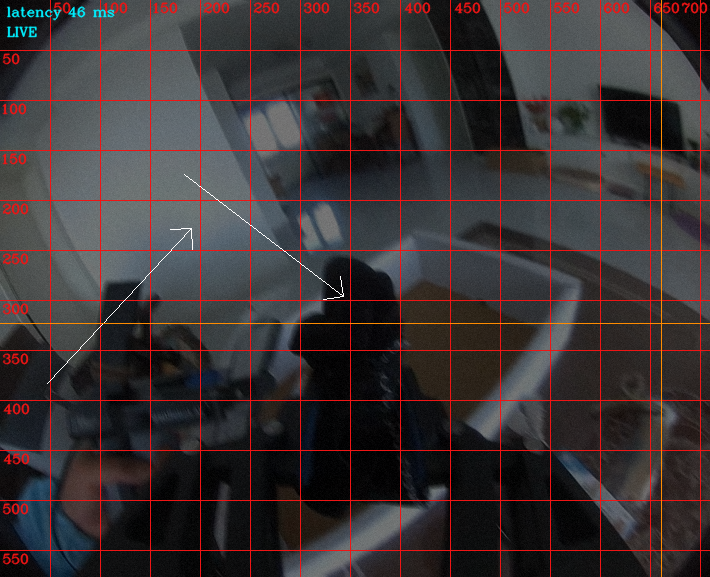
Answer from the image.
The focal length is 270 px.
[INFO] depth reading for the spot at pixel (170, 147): 136 cm
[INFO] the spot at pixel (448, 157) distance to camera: 332 cm
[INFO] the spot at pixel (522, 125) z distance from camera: 206 cm
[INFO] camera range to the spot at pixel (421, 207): 233 cm
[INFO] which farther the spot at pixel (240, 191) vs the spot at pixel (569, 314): the spot at pixel (240, 191)
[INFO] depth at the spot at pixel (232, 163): 167 cm
